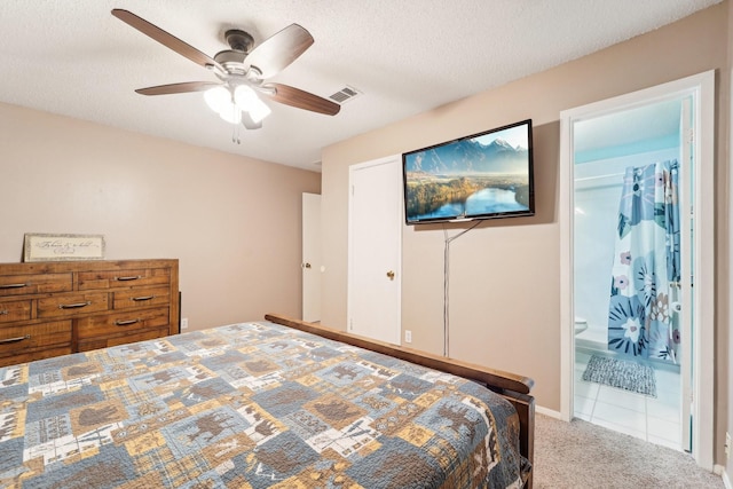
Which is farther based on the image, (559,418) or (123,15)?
(559,418)

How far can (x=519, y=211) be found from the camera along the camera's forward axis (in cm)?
228

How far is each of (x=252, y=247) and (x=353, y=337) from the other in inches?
117

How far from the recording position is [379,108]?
114 inches

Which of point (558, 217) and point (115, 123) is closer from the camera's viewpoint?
point (558, 217)

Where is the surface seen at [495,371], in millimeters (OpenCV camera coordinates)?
(553, 546, 1375)

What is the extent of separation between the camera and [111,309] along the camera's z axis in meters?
2.81

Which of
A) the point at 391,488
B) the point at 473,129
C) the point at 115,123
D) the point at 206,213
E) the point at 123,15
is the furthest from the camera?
the point at 206,213

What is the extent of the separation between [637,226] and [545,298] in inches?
75.8

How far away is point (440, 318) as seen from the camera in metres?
2.86

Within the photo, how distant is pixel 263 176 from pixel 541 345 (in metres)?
3.89

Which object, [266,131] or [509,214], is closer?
[509,214]

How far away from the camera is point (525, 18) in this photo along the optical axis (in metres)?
1.76

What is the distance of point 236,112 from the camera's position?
6.73 ft

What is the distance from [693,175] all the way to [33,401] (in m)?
3.14

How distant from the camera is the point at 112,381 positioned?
1284 millimetres

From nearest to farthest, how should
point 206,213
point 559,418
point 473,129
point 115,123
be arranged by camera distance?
point 559,418 → point 473,129 → point 115,123 → point 206,213

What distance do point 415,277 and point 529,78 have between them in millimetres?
1843

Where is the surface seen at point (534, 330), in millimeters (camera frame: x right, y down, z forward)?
(1206, 617, 2301)

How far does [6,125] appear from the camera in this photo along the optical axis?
2770 millimetres

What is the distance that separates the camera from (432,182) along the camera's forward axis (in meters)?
2.80

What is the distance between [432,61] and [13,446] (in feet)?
8.54

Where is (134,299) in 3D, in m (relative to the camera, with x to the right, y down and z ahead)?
(-2.12, 0.50, 2.93)
